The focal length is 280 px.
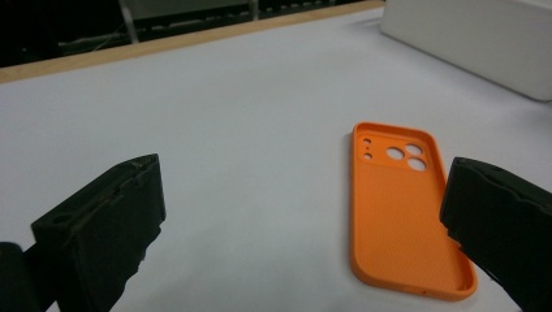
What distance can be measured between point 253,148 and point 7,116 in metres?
0.250

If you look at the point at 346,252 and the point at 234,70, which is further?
the point at 234,70

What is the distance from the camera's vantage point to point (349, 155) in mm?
260

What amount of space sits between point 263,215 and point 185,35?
0.406m

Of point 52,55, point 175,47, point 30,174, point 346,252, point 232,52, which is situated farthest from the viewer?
point 52,55

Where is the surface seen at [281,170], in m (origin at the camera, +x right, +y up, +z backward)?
(0.005, -0.012, -0.243)

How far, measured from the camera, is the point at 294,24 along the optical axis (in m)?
0.533

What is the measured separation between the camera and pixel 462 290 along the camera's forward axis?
17.2 cm

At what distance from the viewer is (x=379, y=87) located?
1.145ft

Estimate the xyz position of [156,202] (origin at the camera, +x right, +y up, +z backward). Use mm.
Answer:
(-34, -13, -80)

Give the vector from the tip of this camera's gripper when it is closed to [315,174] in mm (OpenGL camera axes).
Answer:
(24, -8, -127)

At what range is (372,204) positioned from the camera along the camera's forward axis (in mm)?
219

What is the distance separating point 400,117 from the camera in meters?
0.306

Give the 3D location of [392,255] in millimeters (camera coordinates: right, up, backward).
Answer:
(78, -67, -189)

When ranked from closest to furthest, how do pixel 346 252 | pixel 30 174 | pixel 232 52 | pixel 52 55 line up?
1. pixel 346 252
2. pixel 30 174
3. pixel 232 52
4. pixel 52 55

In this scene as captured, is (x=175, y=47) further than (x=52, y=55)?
No

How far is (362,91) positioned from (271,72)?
11.8 cm

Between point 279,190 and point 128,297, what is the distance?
0.401 ft

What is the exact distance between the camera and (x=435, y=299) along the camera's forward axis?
171mm

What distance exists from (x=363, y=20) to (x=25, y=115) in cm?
52.6

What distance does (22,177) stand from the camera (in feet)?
0.740

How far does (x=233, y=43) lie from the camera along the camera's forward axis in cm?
43.0

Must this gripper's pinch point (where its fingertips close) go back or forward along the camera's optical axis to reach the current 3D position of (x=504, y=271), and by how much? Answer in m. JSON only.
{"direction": "back", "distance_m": 0.045}

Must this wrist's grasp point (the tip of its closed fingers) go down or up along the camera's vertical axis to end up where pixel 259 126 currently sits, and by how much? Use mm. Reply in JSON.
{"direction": "up", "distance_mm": 37}

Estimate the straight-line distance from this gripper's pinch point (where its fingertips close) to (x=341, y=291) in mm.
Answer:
100

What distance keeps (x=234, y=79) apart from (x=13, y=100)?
0.237m
